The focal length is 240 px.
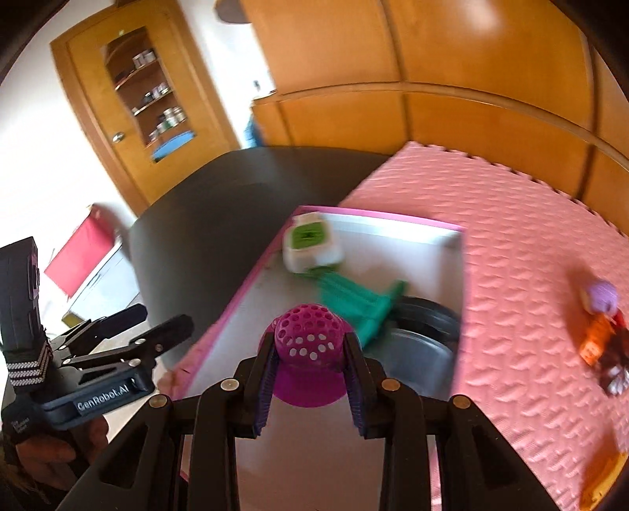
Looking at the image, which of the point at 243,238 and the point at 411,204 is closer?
the point at 411,204

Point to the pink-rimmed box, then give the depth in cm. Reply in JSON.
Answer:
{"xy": [255, 273], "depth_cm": 23.3}

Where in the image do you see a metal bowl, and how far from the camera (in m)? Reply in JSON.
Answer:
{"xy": [421, 350], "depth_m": 0.132}

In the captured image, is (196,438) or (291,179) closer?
(196,438)

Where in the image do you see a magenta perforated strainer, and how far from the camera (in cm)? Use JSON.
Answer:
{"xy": [308, 346], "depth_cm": 10.6}

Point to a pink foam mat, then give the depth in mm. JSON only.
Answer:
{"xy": [511, 236], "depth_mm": 214}

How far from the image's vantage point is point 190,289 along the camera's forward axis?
0.326 meters

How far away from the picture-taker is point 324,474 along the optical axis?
5.00 inches

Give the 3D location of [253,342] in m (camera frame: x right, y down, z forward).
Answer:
(-0.051, 0.062, 0.211)

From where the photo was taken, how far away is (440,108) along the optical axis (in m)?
0.322

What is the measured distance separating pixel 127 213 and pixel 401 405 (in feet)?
6.373

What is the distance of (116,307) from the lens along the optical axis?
1282 mm

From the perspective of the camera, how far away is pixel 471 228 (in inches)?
9.36

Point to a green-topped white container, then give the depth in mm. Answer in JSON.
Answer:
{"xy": [310, 244], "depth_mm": 213}

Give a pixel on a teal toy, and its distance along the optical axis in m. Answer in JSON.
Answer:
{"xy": [354, 303], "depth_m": 0.176}

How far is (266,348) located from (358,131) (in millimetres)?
557

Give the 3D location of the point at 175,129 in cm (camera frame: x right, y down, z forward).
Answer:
(-143.4, -154.1, 195.3)

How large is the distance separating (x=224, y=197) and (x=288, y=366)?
0.513 meters

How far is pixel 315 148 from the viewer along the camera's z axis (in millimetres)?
595

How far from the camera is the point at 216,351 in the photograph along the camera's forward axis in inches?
7.79

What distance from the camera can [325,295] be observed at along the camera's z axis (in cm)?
19.4

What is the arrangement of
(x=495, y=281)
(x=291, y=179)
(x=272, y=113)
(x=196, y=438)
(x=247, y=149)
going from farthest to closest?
(x=247, y=149) > (x=272, y=113) > (x=291, y=179) > (x=495, y=281) > (x=196, y=438)

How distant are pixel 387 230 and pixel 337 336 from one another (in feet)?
0.564
